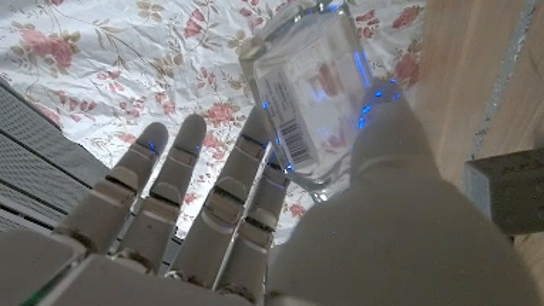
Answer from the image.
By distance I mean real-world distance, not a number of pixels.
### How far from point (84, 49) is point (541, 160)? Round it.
Close to 70 cm.

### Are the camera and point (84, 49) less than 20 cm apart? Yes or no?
no

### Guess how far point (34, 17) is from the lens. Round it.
It's about 56 cm away.

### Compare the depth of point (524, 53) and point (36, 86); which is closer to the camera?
Point (524, 53) is nearer the lens.

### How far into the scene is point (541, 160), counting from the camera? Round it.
32 cm from the camera.

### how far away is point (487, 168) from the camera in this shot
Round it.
Approximately 33 cm.

